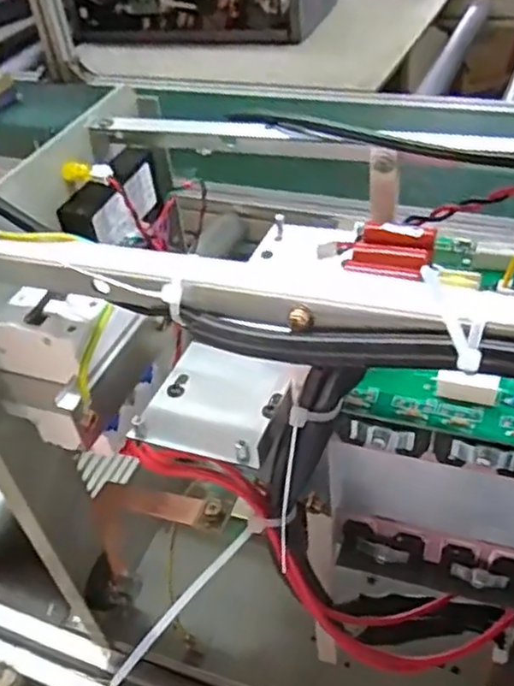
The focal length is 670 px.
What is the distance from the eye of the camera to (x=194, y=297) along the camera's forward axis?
0.250 m

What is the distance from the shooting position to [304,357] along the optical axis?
0.764 ft

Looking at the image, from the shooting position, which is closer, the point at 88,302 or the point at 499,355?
the point at 499,355

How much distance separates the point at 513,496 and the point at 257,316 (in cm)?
29.9

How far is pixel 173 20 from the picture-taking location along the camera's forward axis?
165.9cm

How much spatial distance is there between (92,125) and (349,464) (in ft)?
0.936

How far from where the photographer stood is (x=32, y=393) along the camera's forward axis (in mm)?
315

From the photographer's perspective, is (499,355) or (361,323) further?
(361,323)

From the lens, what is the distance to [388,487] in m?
0.489

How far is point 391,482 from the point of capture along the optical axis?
48.8 centimetres

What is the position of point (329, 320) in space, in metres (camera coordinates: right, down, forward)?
(0.025, -0.007, 0.236)

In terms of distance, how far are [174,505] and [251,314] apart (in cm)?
16.5

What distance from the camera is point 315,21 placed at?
151.8cm

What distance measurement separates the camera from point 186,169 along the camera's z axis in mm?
1038

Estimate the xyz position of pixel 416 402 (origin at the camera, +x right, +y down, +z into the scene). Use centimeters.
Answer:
(6.1, 2.3, 25.5)

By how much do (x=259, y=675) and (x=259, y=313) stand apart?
294mm

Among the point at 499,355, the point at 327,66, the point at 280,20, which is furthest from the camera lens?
the point at 280,20

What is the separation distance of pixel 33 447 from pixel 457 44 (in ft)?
4.562

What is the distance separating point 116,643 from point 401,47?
1.214m

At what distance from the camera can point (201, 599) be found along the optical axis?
17.60 inches

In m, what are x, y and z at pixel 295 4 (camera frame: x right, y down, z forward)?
(0.076, -0.652, 1.411)

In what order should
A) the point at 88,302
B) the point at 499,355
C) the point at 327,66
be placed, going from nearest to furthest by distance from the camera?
the point at 499,355
the point at 88,302
the point at 327,66

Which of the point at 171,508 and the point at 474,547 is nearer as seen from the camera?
the point at 474,547
